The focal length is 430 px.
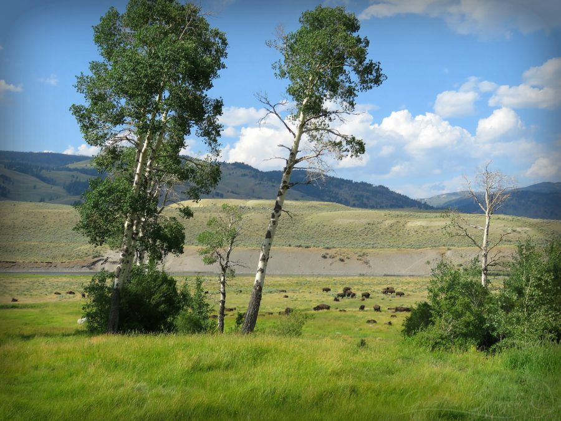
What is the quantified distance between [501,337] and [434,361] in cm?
491

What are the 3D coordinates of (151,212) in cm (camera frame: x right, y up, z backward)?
(-490, -7, -1617)

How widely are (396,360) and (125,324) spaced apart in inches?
450

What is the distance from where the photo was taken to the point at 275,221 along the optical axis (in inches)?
637

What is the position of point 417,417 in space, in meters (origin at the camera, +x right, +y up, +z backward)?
(1.92, -2.89, -5.96)

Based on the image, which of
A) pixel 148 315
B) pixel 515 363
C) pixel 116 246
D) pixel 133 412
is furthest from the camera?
pixel 116 246

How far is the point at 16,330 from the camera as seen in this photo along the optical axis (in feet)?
74.1

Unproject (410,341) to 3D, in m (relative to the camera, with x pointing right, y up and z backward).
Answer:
(4.67, -4.70, -15.33)

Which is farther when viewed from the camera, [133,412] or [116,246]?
[116,246]

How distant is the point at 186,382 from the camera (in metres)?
7.79

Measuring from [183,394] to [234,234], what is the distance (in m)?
23.5

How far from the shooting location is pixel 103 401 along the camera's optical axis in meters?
6.39

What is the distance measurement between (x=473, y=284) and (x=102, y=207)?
48.6 ft

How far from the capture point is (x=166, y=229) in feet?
64.1

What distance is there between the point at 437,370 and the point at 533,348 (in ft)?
7.40

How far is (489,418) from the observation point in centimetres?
610

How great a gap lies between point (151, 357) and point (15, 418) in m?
3.42

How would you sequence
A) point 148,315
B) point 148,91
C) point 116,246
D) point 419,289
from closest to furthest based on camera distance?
point 148,91
point 148,315
point 116,246
point 419,289

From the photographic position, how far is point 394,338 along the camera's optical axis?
3064cm

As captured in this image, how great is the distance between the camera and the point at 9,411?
5.96m

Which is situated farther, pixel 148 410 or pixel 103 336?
pixel 103 336

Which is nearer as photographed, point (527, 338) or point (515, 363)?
point (515, 363)

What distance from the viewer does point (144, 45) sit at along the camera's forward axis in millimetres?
15555
